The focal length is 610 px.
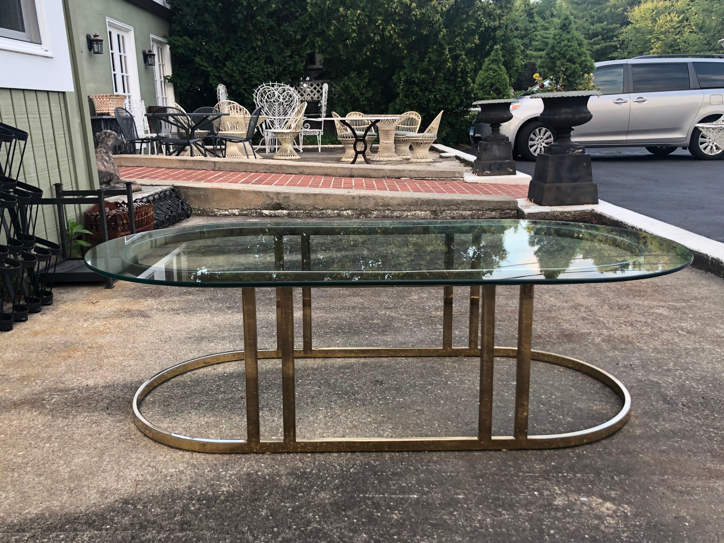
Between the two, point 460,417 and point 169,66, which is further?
point 169,66

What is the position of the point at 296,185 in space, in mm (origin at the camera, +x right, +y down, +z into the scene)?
(-732, -963, 6868)

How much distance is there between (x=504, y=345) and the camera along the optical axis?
316 centimetres

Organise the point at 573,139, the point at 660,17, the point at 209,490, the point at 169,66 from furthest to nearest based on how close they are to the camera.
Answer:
the point at 660,17
the point at 169,66
the point at 573,139
the point at 209,490

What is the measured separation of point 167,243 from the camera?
7.75 ft

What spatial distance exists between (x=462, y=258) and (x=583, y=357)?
118cm

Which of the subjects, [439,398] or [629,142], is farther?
[629,142]

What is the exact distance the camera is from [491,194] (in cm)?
660

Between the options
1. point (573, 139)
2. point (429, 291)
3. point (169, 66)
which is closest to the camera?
point (429, 291)

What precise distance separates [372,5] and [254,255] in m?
12.5

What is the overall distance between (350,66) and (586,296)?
1150 cm

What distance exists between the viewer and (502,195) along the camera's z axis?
6.50 metres

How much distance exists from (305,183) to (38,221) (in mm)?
3352

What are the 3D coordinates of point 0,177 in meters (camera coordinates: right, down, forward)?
(-2.06, -0.54, 3.49)

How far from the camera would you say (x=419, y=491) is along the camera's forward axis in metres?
1.91

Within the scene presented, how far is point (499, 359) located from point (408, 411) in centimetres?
75

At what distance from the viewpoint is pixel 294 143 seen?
13.2 m

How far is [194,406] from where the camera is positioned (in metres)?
2.48

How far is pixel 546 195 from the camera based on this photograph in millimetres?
5840

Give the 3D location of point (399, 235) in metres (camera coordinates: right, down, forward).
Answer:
(0.16, -0.15, 2.59)

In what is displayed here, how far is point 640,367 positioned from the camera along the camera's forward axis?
2.84 metres

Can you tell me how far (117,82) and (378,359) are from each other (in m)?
9.31

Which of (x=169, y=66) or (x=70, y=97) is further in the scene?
(x=169, y=66)
